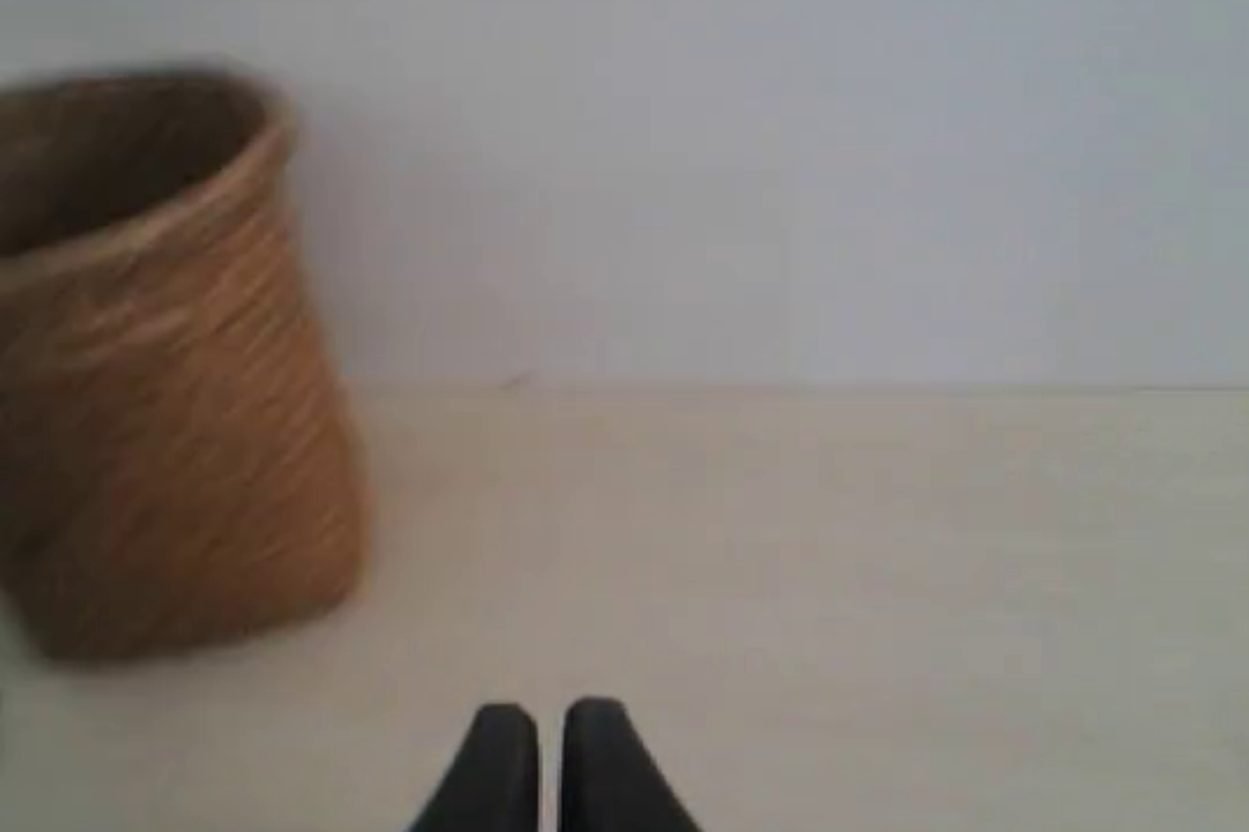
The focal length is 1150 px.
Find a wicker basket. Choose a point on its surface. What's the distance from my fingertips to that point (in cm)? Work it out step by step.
Where the fingertips would meet: pixel (547, 782), depth ≈ 12.0 cm
Wicker basket: pixel (61, 313), depth ≈ 41.0 cm
Ahead = object depth - fingertip depth = 41.0 - 12.0 = 29.0 cm
Right of the fingertips ≈ -17.4 cm
Down from the fingertips ≈ -9.0 cm
Straight-line distance = sqrt(ahead^2 + right^2 + down^2) = sqrt(29.0^2 + (-17.4)^2 + (-9.0)^2) = 35.0 cm
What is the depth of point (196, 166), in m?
0.59
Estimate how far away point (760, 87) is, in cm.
54.2
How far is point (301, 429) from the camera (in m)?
0.52
